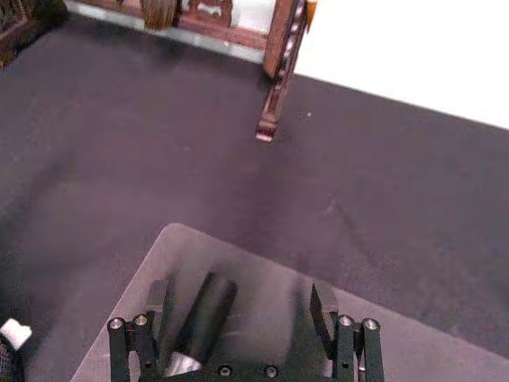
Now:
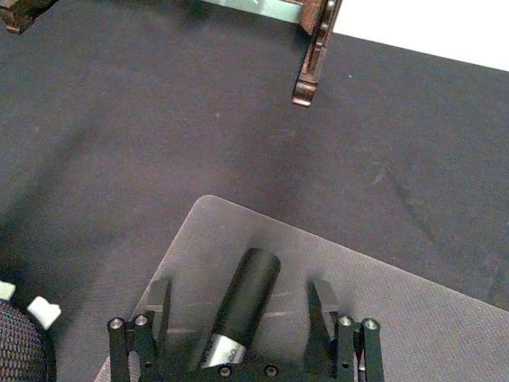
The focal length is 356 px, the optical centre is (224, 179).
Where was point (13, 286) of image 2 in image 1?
out of view
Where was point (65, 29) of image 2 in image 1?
[47, 64]
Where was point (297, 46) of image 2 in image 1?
[262, 85]
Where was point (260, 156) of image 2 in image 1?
[224, 187]
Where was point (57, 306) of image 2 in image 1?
[28, 328]
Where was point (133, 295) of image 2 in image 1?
[101, 317]
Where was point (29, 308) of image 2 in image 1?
[1, 330]
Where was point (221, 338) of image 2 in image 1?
[180, 355]
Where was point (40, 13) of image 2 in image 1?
[24, 48]
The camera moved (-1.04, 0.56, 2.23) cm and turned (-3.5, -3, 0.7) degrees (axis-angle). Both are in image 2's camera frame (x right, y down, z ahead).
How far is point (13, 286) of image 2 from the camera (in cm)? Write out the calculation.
In image 1: out of view, so can't triangulate
Estimated depth ≈ 18.3 cm
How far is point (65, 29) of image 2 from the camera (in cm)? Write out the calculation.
In image 1: (47, 64)
Lens distortion: small
Corrected for the turn = (47, 64) rotated by (3.5, 3, -0.7) degrees = (65, 45)
Disparity in y = 45 - 29 = 16 px
Pixels from centre = 45 - 179 = -134 px
Depth = (focal length × move down - pixels from centre × move ahead) / disparity = (356 × 0.56 - (-134) × 2.23) / 16 = (199.36 - (-298.82)) / 16 = 498.18 / 16 = 31.1 cm
